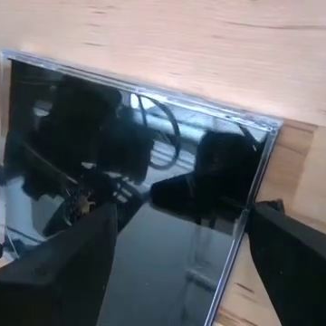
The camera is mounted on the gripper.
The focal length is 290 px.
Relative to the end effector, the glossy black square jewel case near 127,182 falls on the left.
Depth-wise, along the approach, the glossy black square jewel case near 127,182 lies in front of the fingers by 0.7 inches.
